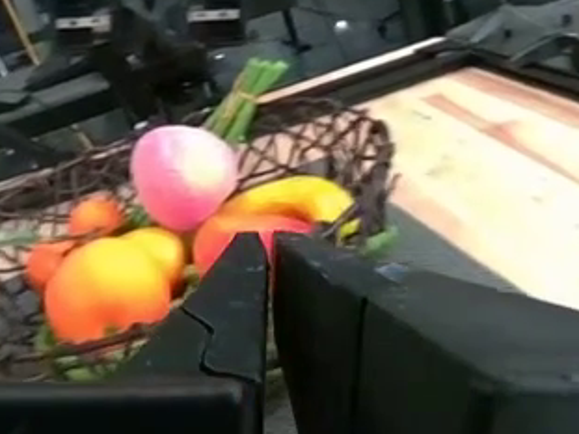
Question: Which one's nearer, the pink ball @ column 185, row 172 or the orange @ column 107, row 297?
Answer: the orange

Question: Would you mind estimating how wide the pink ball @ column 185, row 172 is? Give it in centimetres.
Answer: 7.5 centimetres

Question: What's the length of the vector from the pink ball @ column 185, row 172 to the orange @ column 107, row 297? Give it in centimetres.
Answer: 10.5 centimetres

